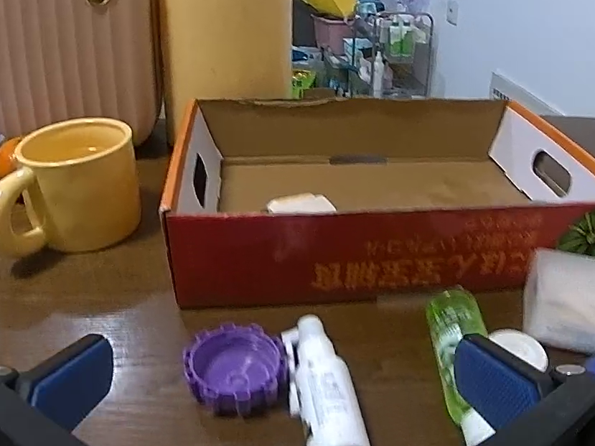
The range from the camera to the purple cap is 28.3 cm.
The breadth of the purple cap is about 5.3 cm.
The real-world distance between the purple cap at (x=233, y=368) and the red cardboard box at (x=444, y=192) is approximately 28.4 cm.
